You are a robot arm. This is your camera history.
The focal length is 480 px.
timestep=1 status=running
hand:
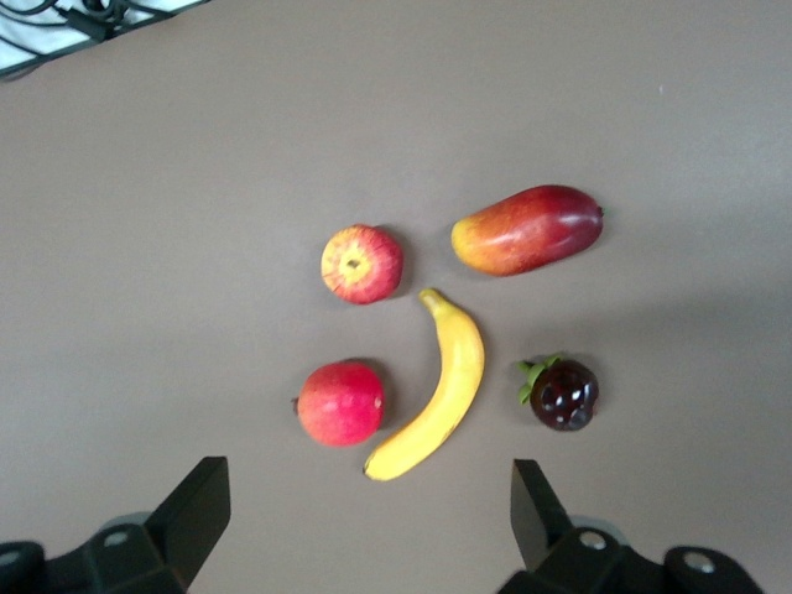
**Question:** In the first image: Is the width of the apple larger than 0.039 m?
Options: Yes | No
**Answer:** Yes

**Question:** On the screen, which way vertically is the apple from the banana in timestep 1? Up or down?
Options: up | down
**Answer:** up

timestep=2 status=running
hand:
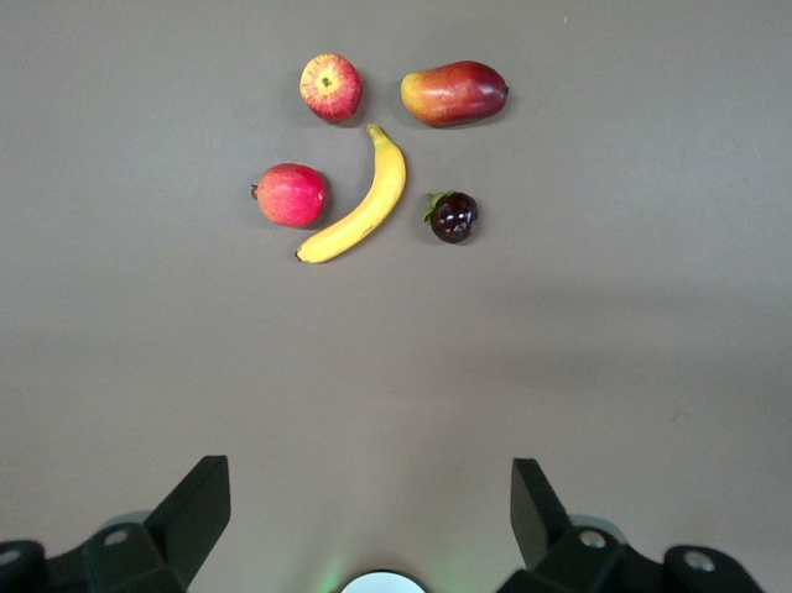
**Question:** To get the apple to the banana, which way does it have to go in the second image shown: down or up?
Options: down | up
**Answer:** down

